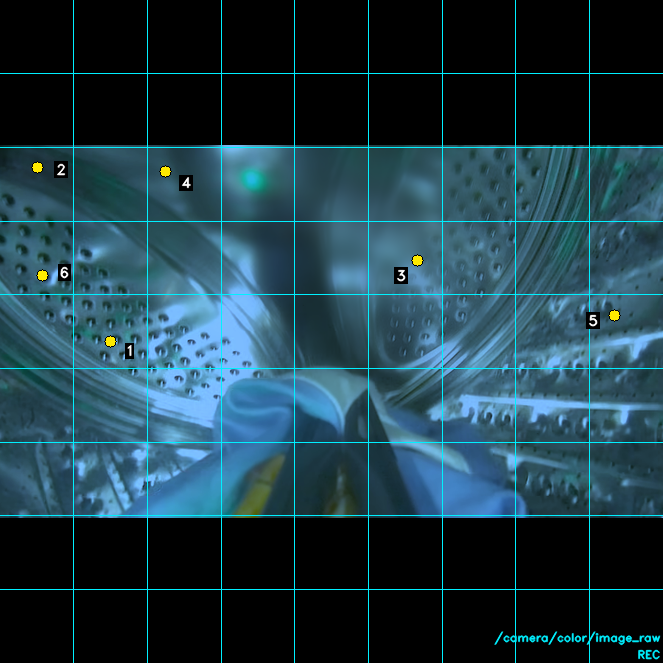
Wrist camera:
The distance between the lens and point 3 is 322 mm.
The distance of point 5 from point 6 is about 436 mm.
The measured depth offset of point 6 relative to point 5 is 63 mm.
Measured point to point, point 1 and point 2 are 145 mm apart.
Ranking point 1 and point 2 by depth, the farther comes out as point 1.
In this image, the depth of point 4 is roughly 267 mm.
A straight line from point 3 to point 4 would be 211 mm long.
